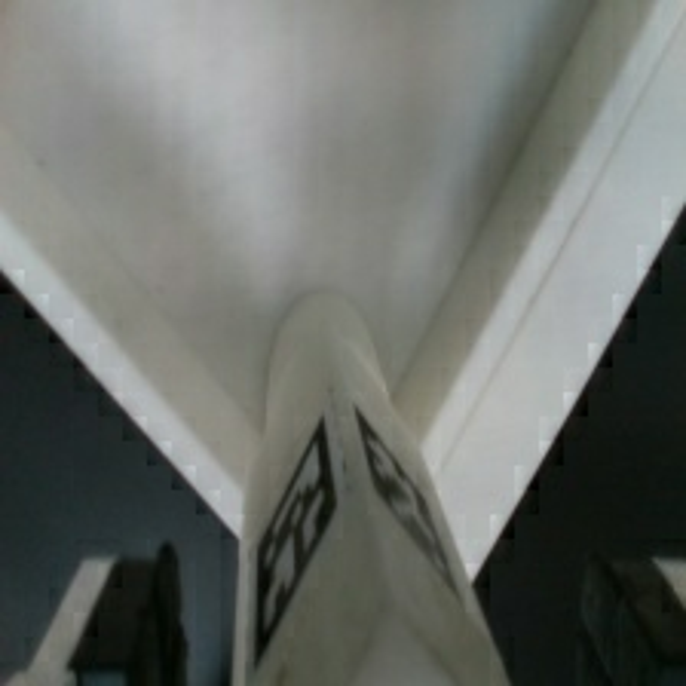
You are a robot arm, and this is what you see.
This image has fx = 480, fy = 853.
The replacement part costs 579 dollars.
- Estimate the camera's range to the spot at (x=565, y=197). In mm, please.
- about 119 millimetres
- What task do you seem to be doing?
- possibly handling or assembling white parts
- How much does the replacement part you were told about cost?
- 579 dollars
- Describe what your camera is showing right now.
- A pale, rounded piece with black-and-white patterned markers stands at the corner of a white, raised-edged frame or tray over a dark surface, with gripper fingers at the lower edges.
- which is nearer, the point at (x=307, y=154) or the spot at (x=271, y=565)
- the spot at (x=271, y=565)
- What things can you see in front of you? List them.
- white frame or tray, pale object with black-and-white markers, dark surface, gripper fingers
